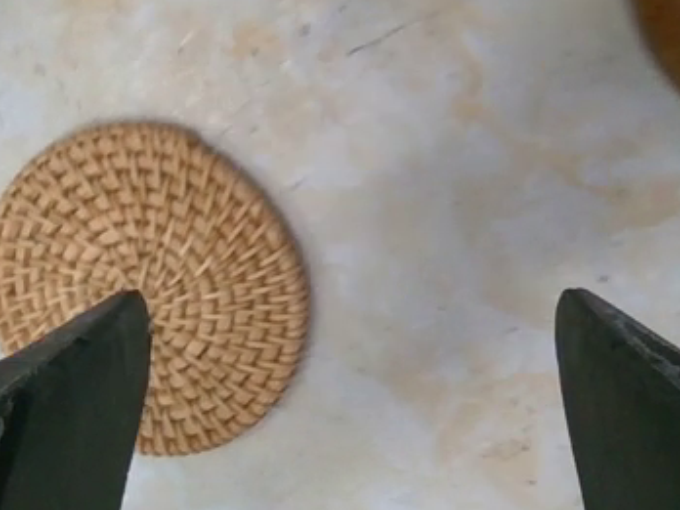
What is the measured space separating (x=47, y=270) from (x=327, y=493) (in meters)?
0.106

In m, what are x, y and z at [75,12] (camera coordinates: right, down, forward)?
(-0.073, -0.068, 0.233)

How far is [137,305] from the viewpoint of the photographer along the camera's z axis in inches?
5.69

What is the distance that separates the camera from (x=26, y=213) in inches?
9.79

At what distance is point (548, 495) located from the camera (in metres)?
0.246

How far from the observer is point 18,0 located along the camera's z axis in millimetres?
235

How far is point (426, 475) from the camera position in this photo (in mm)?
252

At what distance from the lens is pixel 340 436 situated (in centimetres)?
25.4

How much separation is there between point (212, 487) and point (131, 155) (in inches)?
4.15

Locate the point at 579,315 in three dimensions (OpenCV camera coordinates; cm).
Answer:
(3.8, 1.0, 13.5)

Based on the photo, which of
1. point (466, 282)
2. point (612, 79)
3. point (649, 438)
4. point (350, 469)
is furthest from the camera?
point (350, 469)

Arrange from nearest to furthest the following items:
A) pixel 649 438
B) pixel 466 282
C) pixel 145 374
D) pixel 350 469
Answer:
pixel 649 438
pixel 145 374
pixel 466 282
pixel 350 469

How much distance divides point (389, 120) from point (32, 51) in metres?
0.104

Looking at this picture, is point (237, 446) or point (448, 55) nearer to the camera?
point (448, 55)

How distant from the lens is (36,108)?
0.799 ft

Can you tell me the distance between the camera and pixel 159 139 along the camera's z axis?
234 mm

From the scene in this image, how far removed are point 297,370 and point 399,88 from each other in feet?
0.286

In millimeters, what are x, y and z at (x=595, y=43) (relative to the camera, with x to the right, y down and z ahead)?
(65, -54, 208)

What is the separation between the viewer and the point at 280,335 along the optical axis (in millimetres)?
243

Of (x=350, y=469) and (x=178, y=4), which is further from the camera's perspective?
(x=350, y=469)

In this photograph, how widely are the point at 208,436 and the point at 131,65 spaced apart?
110 mm

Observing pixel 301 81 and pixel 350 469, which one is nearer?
pixel 301 81
